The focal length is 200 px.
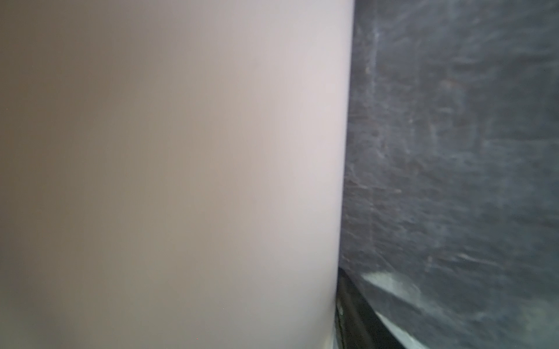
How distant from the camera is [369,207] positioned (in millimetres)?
75

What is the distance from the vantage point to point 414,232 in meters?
0.067

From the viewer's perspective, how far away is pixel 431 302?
0.232ft

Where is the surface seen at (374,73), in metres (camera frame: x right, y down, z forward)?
(0.030, -0.028, 0.062)

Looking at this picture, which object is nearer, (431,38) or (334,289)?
(431,38)

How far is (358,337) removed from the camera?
0.068m

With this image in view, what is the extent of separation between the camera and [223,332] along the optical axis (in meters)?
0.066

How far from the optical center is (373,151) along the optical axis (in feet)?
0.225

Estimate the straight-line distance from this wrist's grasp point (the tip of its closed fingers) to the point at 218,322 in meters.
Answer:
0.037

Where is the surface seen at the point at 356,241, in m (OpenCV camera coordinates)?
(0.032, 0.028, 0.083)

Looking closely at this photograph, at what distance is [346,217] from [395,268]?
0.025m

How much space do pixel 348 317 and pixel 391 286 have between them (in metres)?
0.021

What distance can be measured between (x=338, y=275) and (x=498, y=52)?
0.087m

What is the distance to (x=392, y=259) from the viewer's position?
75 millimetres

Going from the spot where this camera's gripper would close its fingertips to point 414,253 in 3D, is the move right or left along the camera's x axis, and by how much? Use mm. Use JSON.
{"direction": "right", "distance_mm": 47}

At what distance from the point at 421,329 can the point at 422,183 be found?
0.186 ft

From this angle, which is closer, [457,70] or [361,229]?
[457,70]

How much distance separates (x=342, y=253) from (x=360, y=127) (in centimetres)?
5.3

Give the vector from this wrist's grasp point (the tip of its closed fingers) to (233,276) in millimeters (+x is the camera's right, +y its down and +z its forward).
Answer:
(-17, -18, -30)

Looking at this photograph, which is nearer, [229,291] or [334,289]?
[229,291]

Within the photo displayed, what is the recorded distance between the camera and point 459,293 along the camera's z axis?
6.4cm

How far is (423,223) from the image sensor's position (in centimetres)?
6.5

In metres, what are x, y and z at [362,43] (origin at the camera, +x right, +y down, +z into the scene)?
(0.026, -0.037, 0.062)

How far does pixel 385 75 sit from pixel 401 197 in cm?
3.8
